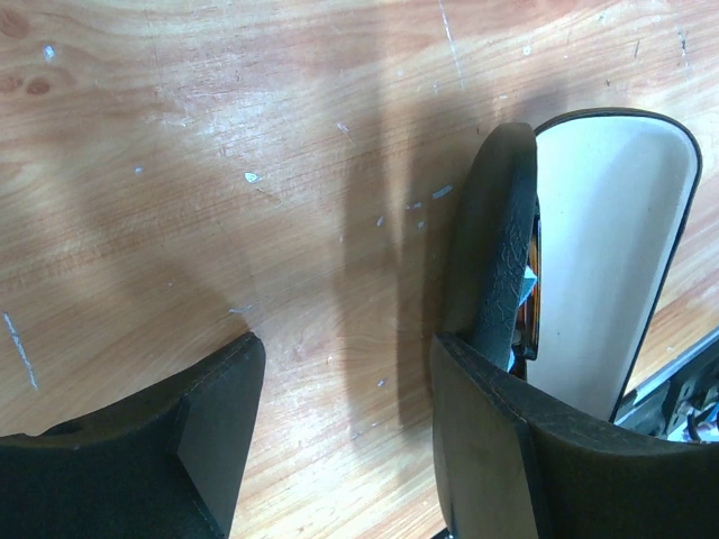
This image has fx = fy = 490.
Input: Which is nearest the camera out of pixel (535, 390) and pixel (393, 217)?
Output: pixel (535, 390)
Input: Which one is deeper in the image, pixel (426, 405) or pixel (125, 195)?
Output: pixel (426, 405)
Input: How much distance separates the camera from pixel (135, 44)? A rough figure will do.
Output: 0.10 meters
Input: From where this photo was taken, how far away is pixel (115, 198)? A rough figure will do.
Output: 0.11 meters
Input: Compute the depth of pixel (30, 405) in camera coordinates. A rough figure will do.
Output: 0.12 meters
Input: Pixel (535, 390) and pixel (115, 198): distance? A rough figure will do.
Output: 0.10 meters
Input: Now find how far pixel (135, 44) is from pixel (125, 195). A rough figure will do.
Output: 0.03 meters
